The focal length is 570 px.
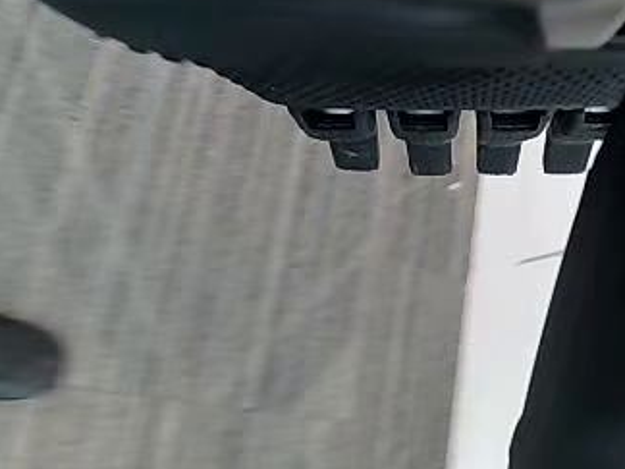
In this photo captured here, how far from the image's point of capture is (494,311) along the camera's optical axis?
72.3cm

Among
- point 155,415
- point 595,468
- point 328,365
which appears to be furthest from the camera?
point 328,365

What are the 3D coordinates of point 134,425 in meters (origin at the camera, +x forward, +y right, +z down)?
(0.581, -0.159, 0.177)

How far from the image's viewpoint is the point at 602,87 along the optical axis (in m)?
0.06

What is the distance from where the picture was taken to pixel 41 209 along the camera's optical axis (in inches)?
23.36

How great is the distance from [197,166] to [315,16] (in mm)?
612

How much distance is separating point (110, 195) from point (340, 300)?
0.25m

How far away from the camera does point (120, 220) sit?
2.021 ft

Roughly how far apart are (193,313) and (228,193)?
13.2 cm

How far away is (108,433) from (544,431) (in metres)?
0.58

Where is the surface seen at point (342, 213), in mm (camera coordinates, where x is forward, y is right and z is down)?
(712, 37, -26)

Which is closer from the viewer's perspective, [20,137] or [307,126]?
[307,126]

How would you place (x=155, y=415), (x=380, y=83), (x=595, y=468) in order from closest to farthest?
1. (x=595, y=468)
2. (x=380, y=83)
3. (x=155, y=415)

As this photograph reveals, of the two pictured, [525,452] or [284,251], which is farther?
[284,251]

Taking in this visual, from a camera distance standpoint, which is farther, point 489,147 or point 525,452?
point 489,147

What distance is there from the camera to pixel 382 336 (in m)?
0.70

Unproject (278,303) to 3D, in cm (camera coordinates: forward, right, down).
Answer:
(65.7, -3.5, 7.6)

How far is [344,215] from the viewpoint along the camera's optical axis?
28.05 inches

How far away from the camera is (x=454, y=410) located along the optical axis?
2.364ft

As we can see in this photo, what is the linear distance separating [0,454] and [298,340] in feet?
0.88

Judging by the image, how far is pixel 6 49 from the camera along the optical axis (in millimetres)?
611

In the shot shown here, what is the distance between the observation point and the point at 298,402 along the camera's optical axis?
644 millimetres

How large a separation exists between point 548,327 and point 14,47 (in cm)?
64.5
